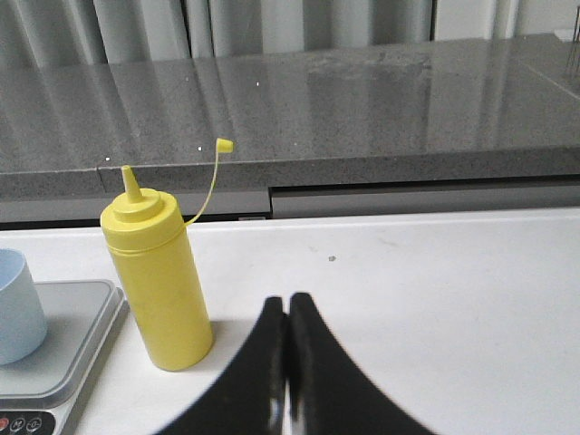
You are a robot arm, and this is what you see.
If the left and right halves of the photo were swapped, would the cup end up in the right half?

yes

With x increasing rightward, is the step dx from the image centre to the cup positive?

no

